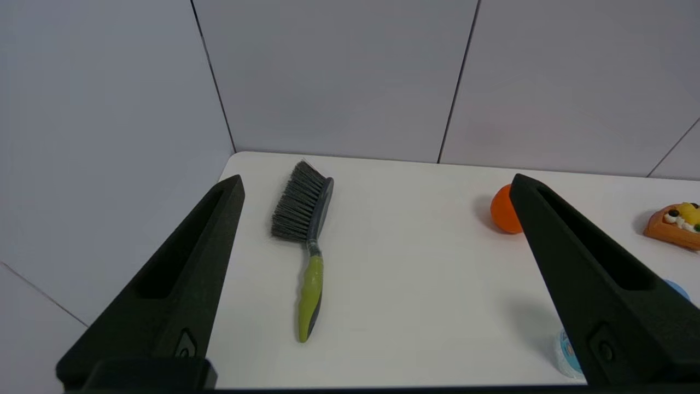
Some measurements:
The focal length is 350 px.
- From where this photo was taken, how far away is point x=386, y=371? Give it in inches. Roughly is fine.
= 17
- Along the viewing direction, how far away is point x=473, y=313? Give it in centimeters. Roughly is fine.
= 48
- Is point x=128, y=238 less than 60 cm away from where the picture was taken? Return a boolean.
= True
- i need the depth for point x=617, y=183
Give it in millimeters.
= 655
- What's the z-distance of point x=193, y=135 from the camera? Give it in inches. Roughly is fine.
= 21
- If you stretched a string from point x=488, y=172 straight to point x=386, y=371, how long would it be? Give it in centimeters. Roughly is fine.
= 42
